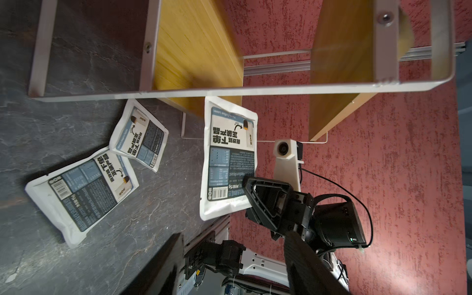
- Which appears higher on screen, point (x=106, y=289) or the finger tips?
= the finger tips
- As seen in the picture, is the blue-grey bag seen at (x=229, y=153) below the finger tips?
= no
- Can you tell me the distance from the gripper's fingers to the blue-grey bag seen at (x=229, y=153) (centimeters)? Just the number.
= 11.7
